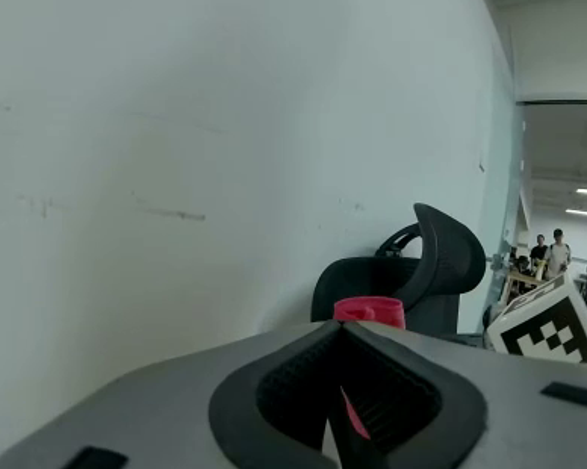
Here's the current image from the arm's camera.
(1) What is the Euclidean distance between the cloth at (369, 310) and the spot at (301, 135)? Give it in centimetres. A rough figure will do. Leave out the unit.
Solution: 25
(2) Camera distance of the spot at (179, 251)? Give it in centimetres. A rough figure will do. Leave out the unit.
Solution: 26
(3) How much more depth does the spot at (301, 135) have than the cloth at (369, 310)? Give it in centimetres. A rough figure will do. Leave out the unit.
Solution: 11
(4) how far away is the spot at (271, 112) from the spot at (271, 233)
Give it in centimetres. A rough figure will do. Leave out the unit.
Solution: 16
(5) Report the depth value at the spot at (419, 14). Give it in centimetres. A rough figure will do. Leave out the unit.
Solution: 38
(6) What's the distance to the spot at (368, 279) from the camera position? Give it in centimetres. A rough figure will do. Leave out the unit.
Solution: 34
